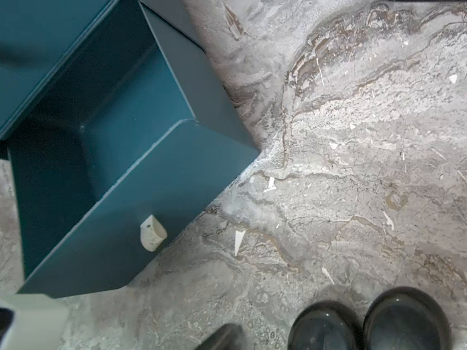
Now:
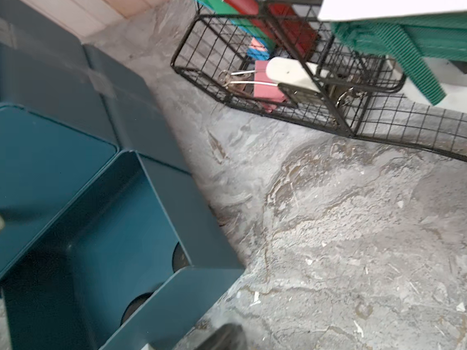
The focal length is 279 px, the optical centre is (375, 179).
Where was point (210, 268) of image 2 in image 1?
[218, 132]
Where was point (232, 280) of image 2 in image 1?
[245, 163]
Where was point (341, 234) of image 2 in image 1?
[374, 114]
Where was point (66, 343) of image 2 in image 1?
[75, 214]
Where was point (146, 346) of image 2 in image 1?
[150, 217]
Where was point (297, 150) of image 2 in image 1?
[327, 20]
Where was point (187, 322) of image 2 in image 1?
[196, 202]
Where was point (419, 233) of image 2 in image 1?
out of view
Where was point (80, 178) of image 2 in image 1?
[76, 21]
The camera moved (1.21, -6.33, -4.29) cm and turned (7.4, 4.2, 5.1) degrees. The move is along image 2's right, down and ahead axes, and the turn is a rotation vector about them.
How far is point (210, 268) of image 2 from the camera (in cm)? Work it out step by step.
Match in image 1: (218, 132)
Lens distortion: small, but non-square pixels can throw off triangulation
Depth by eye ≈ 23.0 cm
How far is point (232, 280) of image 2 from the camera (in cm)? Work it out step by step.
Match in image 1: (245, 163)
Lens distortion: small, but non-square pixels can throw off triangulation
Depth by eye ≈ 26.6 cm
